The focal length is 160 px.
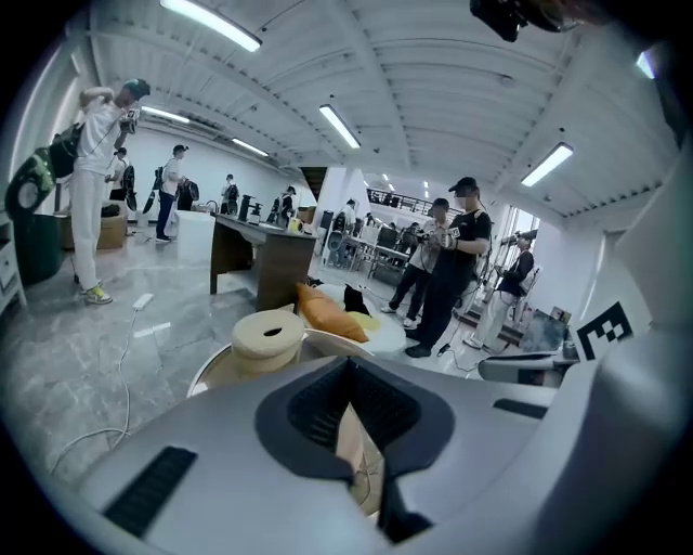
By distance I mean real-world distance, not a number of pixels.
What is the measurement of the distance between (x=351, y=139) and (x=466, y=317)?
12.731ft

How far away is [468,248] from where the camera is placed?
1.026 metres

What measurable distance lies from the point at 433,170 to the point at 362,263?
282.3cm

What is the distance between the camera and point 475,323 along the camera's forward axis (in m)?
2.475

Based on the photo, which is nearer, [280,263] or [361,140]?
[280,263]

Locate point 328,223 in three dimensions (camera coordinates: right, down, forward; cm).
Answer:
(-48.7, -144.9, 443.6)

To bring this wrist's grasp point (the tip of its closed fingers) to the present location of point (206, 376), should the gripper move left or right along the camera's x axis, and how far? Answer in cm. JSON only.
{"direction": "left", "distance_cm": 36.6}

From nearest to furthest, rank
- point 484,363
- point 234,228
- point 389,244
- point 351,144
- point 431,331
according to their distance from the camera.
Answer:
point 484,363, point 234,228, point 431,331, point 351,144, point 389,244

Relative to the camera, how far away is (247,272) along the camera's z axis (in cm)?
150.1

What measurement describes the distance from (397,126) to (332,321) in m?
2.947

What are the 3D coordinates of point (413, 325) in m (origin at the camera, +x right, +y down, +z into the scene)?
(0.856, 0.642, 1.951)

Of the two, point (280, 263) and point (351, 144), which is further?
point (351, 144)

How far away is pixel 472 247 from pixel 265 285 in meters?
1.446

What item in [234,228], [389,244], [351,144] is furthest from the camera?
[389,244]

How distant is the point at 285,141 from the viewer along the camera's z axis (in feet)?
11.417

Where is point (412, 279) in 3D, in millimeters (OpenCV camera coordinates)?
(821, 45, 1950)

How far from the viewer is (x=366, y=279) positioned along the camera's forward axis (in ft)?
11.689

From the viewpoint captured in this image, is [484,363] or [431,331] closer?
[484,363]

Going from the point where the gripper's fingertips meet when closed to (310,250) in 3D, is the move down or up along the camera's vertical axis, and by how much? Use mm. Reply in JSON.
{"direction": "up", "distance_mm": 240}

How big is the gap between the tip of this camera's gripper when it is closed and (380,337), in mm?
1094

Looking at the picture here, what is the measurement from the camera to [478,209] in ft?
3.482

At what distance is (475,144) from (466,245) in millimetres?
2270

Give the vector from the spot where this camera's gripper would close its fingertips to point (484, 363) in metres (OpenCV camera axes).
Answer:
(0.165, 0.057, 0.043)

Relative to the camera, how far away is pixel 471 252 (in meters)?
1.026

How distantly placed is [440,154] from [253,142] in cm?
467.8

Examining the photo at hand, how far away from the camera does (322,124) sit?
100.78 inches

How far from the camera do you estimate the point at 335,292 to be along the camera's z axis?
146.2 centimetres
